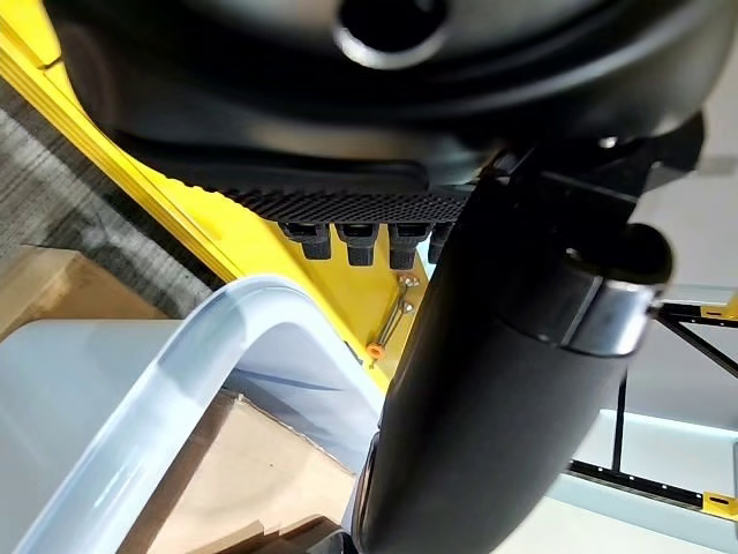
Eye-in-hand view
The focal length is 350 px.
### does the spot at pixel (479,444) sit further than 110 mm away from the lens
no

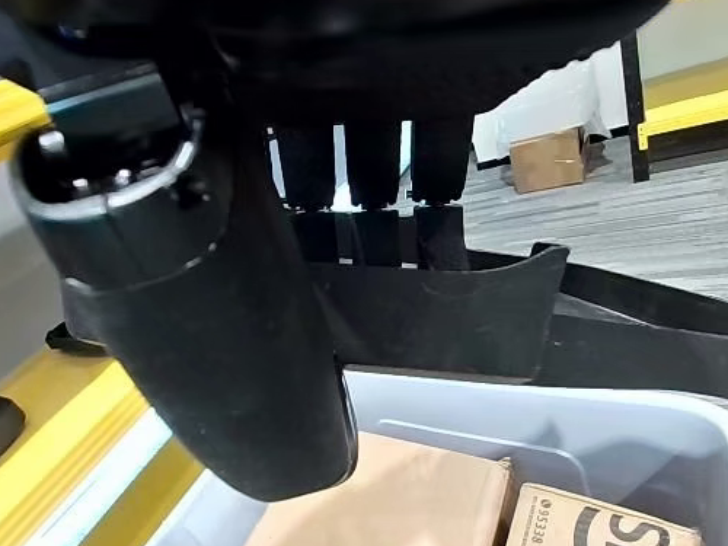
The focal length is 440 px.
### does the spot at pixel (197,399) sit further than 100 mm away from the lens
no

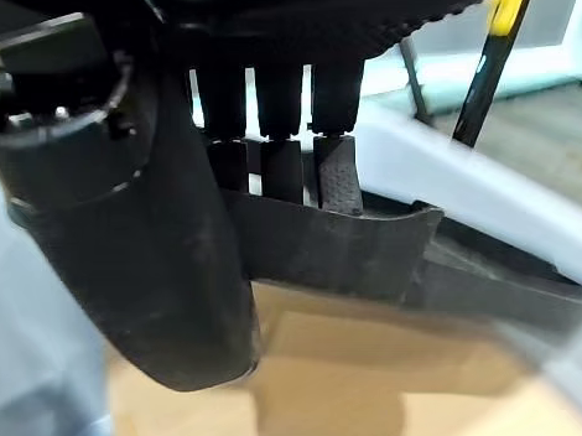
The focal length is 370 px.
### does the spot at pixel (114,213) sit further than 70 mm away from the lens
no

